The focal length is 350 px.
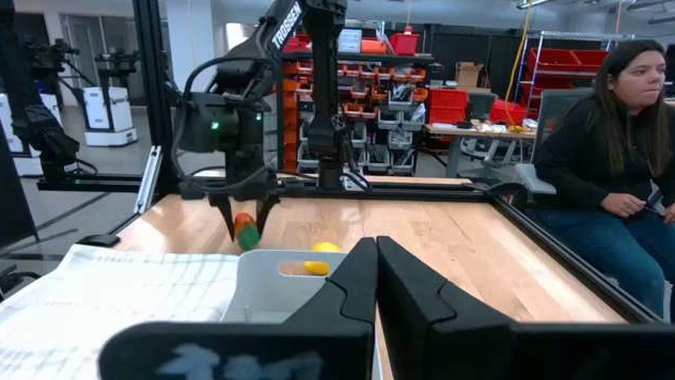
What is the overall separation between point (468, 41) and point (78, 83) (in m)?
4.218

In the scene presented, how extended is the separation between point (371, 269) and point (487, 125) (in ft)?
8.198

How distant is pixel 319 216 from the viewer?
2.182 ft

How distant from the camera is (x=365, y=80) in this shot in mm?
2192

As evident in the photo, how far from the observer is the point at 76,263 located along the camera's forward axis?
437 mm

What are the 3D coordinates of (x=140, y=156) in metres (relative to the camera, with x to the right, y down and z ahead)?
(-1.978, -0.338, 3.407)

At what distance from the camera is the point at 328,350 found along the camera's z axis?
0.033 m

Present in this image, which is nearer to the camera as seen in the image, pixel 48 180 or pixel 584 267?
pixel 584 267

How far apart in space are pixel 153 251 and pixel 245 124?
238mm

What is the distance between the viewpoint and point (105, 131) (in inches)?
140.82

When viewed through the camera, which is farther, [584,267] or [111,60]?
[111,60]

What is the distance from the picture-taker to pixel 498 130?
2169 mm

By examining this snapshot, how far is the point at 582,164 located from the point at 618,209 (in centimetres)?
18.0

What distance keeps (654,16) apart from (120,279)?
20.304 ft

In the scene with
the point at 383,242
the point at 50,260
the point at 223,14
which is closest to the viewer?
the point at 383,242

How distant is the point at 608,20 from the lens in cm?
426.9

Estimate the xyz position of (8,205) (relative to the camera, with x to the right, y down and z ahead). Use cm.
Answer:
(-190.4, 9.0, 195.8)

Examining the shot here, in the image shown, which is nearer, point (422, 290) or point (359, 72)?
point (422, 290)

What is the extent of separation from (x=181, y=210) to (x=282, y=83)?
5.891 ft

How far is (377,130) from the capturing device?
2290 millimetres

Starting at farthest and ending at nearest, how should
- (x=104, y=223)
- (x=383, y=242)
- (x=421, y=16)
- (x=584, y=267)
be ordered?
(x=421, y=16)
(x=104, y=223)
(x=584, y=267)
(x=383, y=242)

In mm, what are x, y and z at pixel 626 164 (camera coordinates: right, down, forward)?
(931, -81, 1076)

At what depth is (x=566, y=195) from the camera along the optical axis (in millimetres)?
1097
